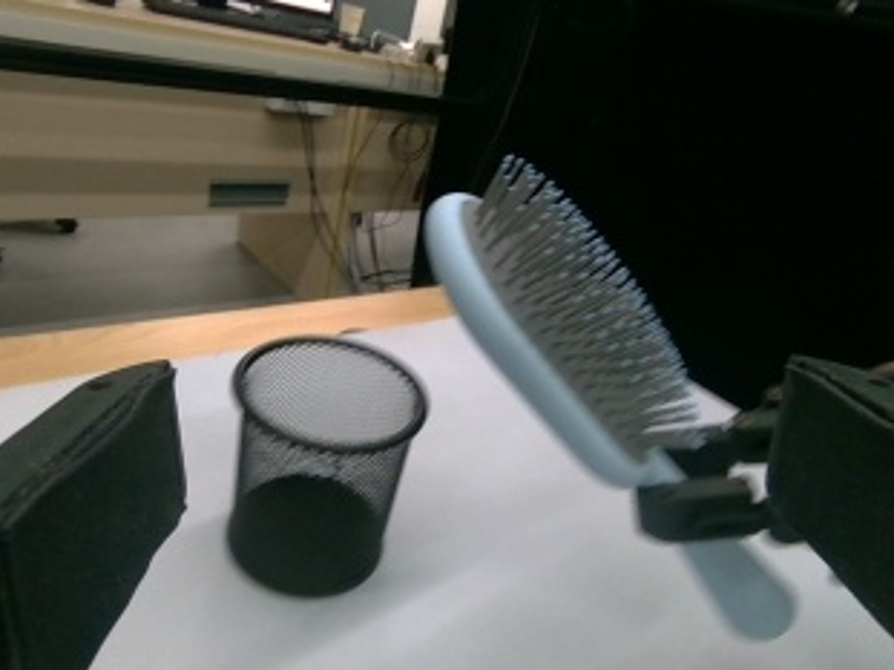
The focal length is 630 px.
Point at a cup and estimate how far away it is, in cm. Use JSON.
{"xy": [323, 464], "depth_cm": 25.8}
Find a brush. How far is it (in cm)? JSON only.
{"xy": [561, 337], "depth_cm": 20.3}
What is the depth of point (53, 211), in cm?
132.5
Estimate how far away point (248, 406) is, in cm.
26.0
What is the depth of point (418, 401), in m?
0.295
